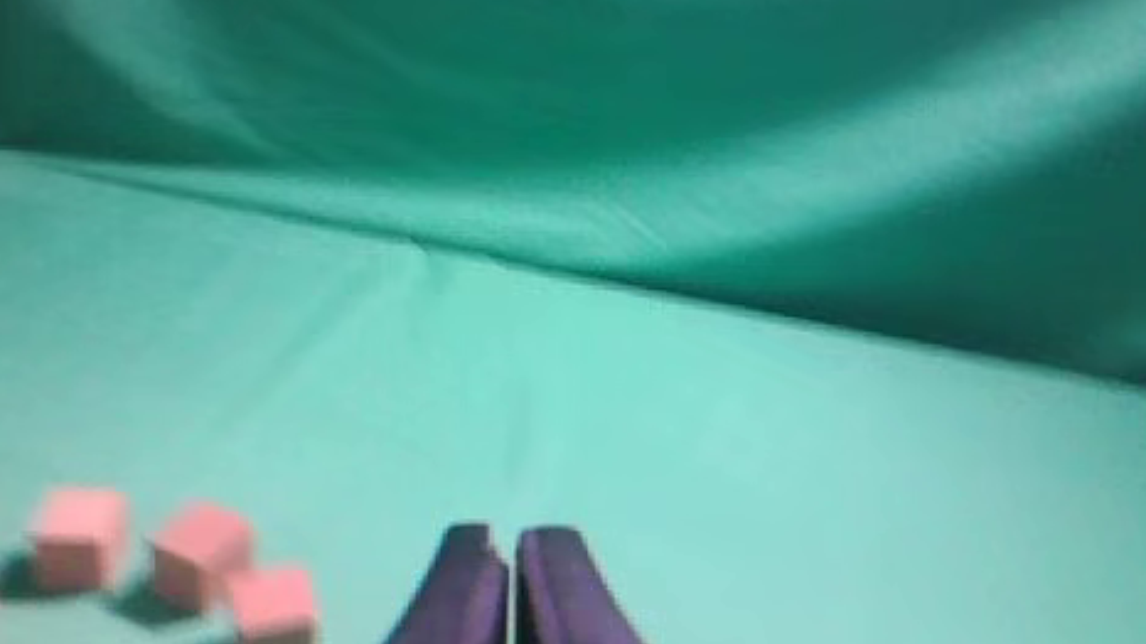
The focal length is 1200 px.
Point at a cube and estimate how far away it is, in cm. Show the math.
Pixel: (205, 541)
Opposite edges: (156, 594), (238, 516)
Size in the image = sqrt((238 - 156)**2 + (594 - 516)**2) = 113 px
Real size ~ 4.5 cm
Depth = focal length * real size / size in the image = 1200 * 4.5 / 113 = 47.8 cm
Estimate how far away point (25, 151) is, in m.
0.933
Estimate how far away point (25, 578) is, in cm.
50.1
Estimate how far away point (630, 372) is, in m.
0.677
